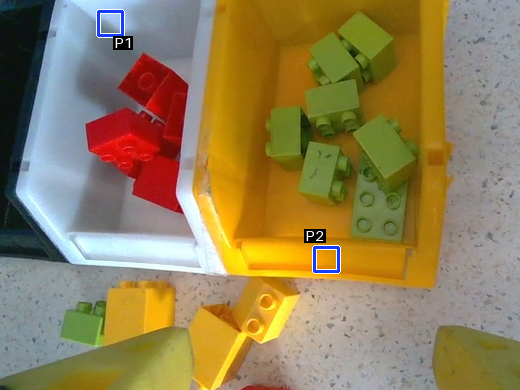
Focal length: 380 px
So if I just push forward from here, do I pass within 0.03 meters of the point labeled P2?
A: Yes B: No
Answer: B
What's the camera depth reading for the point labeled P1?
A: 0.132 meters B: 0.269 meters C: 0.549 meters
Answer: B
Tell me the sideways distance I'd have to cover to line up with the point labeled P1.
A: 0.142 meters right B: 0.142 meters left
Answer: B
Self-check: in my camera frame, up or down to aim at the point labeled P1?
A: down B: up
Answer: B
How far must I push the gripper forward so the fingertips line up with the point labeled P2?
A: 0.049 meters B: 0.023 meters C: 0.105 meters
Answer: C
